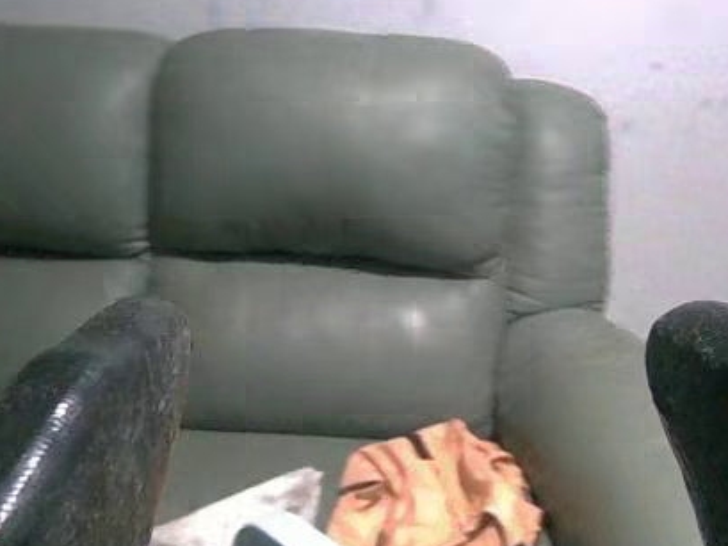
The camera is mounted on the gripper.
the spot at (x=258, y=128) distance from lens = 102.3 centimeters
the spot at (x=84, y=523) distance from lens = 6.5 centimeters
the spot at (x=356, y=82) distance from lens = 104.2 centimeters
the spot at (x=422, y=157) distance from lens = 102.4 centimeters
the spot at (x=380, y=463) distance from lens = 87.8 centimeters
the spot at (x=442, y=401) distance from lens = 101.2 centimeters
